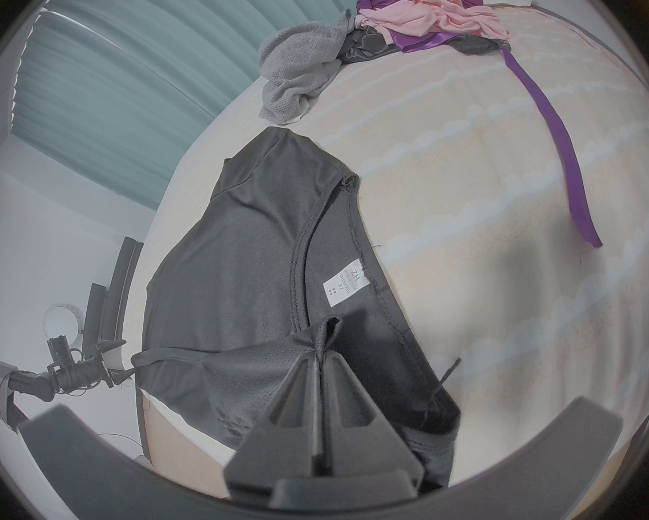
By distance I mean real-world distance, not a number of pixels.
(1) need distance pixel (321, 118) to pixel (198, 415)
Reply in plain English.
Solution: Between pixel (321, 118) and pixel (198, 415), the distance is 399 millimeters.
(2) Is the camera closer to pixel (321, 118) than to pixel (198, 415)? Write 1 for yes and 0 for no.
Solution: 0
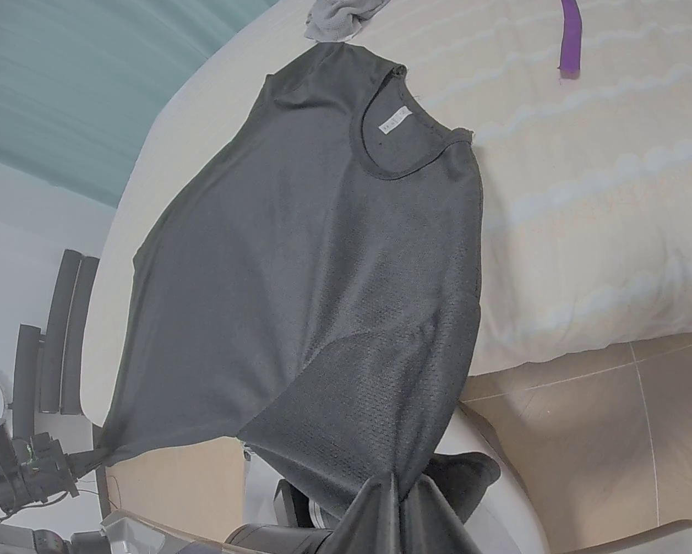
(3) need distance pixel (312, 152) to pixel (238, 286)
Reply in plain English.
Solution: Between pixel (312, 152) and pixel (238, 286), the distance is 165 millimeters.
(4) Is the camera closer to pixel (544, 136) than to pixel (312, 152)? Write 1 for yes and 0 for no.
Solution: 1
